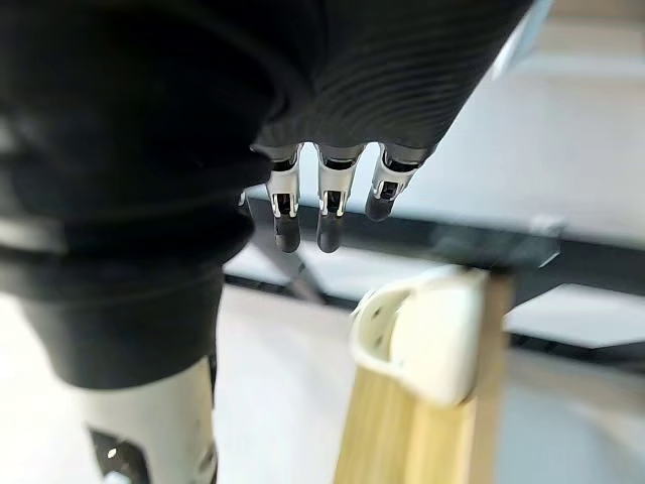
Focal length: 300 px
is the surface at 624,22 further away than 20 cm from cam
Answer:
No
Determine whether the surface at 632,167 is positioned at a distance of less than 7 cm from the camera.
Answer:
No
Can you tell how far the surface at 129,213 is from the camera, in centimeters? Reply in plain English.
Answer:
The distance between the lens and the surface at 129,213 is 4.3 cm.
What's the depth of the surface at 556,206 in this frame, in centimeters? Reply in plain English.
Answer:
The camera's distance to the surface at 556,206 comes out to 20.5 cm.
distance camera the surface at 587,56
Answer in centimeters. Reply in plain English.
Answer:
In camera coordinates, the surface at 587,56 has a depth of 13.2 cm.
Could you estimate how far the surface at 630,170 is from the camera, in centimeters? Reply in plain English.
Answer:
The range from the camera to the surface at 630,170 is 17.0 cm.
Say the depth of the surface at 66,340. Answer in centimeters. Reply in plain English.
Answer:
In this image, the depth of the surface at 66,340 is roughly 4.8 cm.
